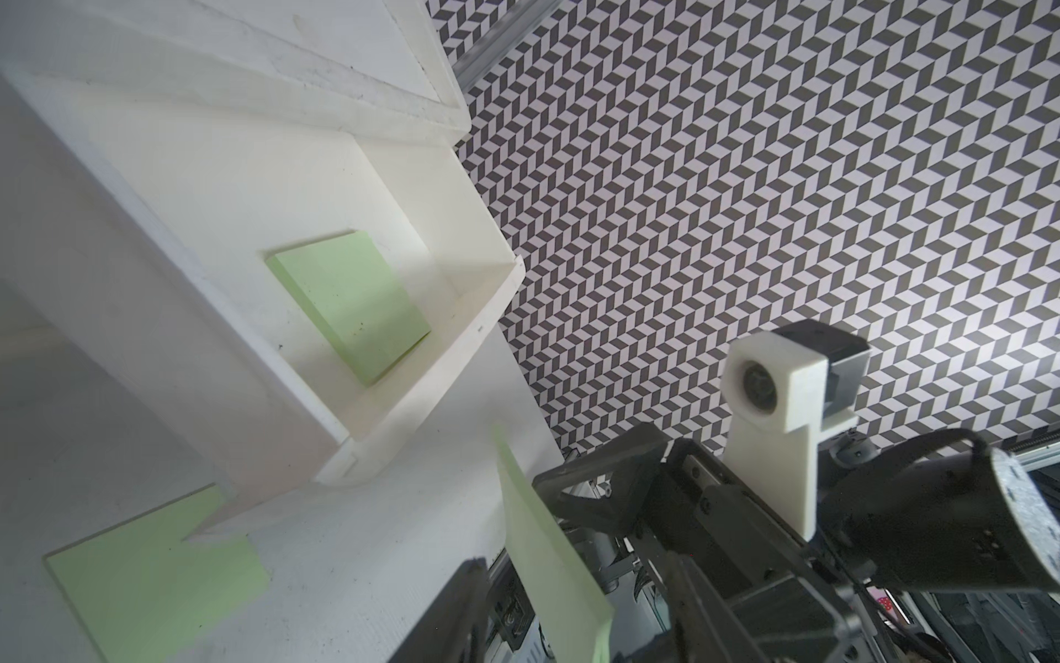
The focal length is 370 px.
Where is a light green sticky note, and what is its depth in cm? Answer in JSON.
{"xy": [152, 588], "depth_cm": 22.8}
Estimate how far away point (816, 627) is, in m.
0.13
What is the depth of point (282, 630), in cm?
27.3
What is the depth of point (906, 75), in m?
0.55
